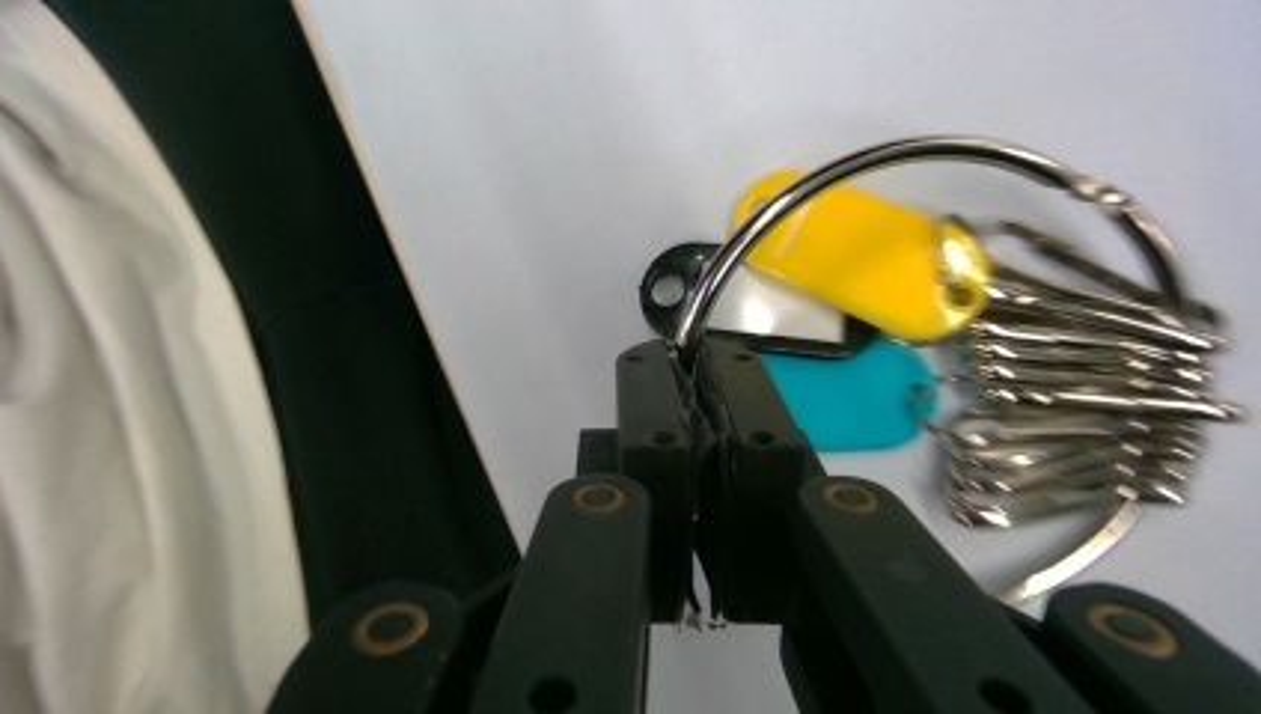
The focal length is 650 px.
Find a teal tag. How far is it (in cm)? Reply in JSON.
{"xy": [860, 397], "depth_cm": 12.5}
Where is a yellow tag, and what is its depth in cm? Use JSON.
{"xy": [890, 263], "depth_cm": 11.6}
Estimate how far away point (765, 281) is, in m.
0.128
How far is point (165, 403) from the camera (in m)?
0.241
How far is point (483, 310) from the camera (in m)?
0.152
